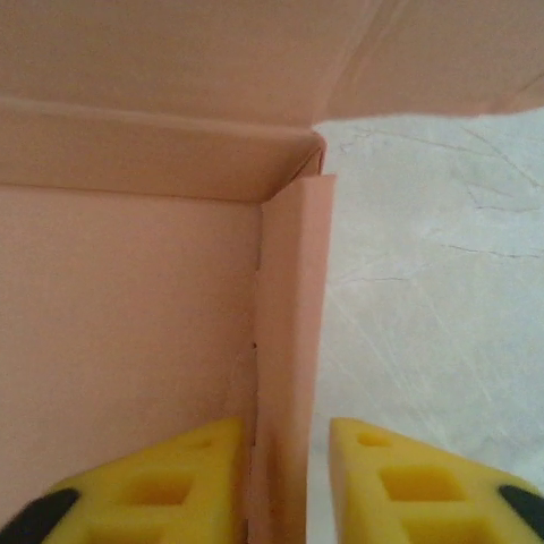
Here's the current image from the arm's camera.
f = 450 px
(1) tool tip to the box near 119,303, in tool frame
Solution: Should be 3.9 cm to the left, 2.0 cm up and 2.2 cm forward.
